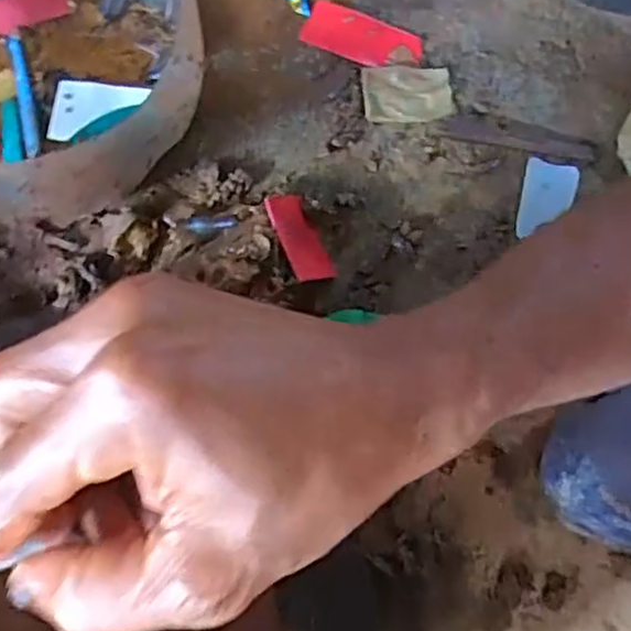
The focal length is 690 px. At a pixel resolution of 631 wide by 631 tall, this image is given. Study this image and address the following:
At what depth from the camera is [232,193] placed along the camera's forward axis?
1.735 feet

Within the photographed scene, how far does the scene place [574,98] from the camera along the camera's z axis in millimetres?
580

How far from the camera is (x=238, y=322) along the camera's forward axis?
20.4 centimetres

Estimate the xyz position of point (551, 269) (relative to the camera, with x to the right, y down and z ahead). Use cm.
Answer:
(9.6, -2.1, 28.9)

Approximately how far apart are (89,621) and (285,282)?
322 mm

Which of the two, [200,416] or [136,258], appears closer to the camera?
[200,416]

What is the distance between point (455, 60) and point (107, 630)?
51.7 cm

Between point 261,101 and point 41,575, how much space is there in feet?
1.423

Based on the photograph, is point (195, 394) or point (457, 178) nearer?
point (195, 394)

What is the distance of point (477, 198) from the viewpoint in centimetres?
55.3

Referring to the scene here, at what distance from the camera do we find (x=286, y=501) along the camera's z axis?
0.188 m

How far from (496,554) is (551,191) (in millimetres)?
270

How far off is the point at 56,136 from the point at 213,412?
0.411 meters

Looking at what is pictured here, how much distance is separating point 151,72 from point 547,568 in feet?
1.531

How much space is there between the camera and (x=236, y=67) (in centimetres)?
56.4

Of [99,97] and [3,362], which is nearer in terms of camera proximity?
[3,362]

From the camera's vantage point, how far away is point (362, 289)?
52.2cm

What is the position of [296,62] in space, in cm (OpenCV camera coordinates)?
(-1.6, -22.0, 56.8)

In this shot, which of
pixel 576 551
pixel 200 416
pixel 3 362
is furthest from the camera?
pixel 576 551

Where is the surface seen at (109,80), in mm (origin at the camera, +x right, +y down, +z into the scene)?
(-170, -193, 535)

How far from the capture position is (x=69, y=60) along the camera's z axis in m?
0.535

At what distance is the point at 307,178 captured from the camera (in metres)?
0.544

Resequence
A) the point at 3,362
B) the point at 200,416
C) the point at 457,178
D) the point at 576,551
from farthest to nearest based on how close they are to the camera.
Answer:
the point at 457,178
the point at 576,551
the point at 3,362
the point at 200,416
